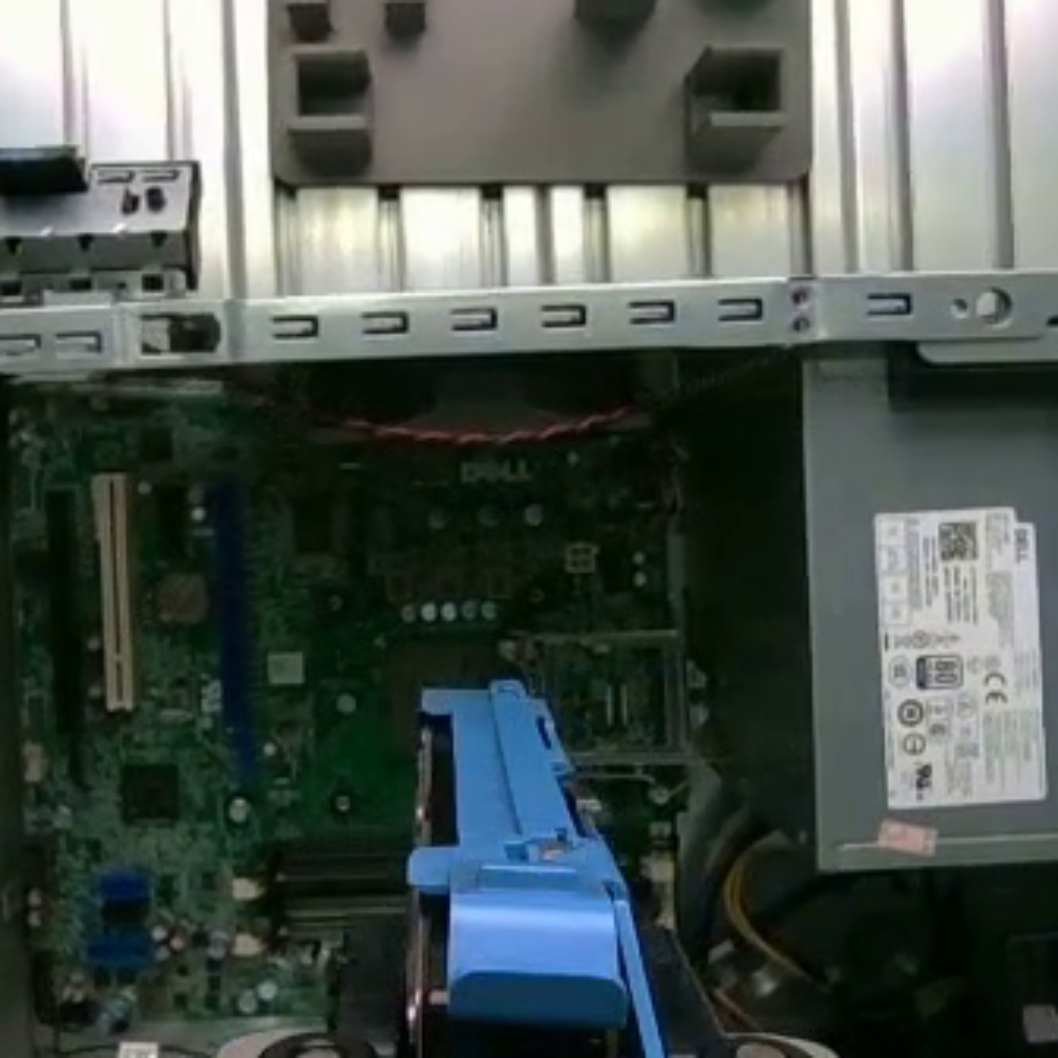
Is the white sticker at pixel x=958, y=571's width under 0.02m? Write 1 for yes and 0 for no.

0

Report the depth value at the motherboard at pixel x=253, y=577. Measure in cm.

46.5cm

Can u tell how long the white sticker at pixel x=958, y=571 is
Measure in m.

0.077m

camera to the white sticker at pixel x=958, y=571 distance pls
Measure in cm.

32.7cm

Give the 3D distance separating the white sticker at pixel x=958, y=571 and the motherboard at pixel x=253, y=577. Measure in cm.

24.8cm

